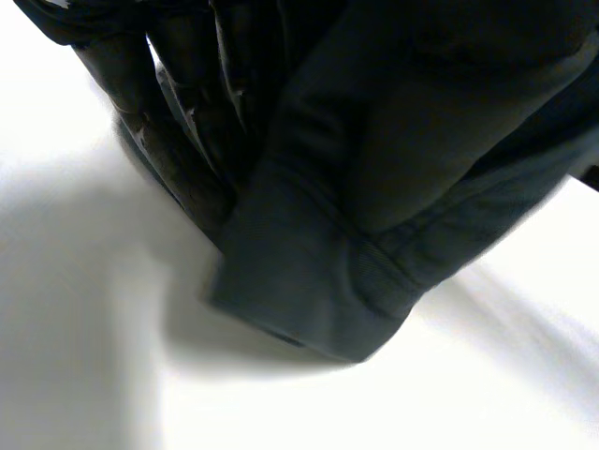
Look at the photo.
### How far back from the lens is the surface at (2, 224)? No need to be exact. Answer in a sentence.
I'd say 20 cm.

